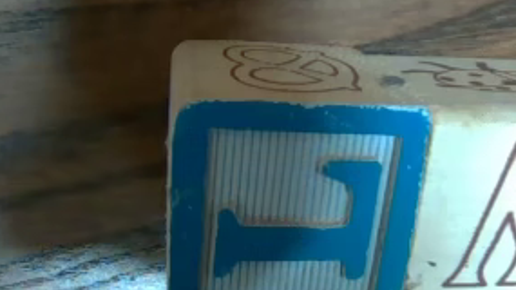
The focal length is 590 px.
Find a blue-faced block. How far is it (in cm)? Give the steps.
Position in the image: (294, 180)
Opposite edges: (171, 214), (415, 214)
Apparent span = 415 - 171 = 244 px
True span ≈ 2.9 cm
Depth = focal length · true span / apparent span = 590 · 2.9 / 244 = 7.0 cm
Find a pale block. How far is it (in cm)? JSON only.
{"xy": [399, 185], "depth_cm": 6.9}
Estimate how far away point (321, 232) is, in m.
0.07
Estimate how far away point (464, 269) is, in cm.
7.4
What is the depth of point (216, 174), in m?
0.07
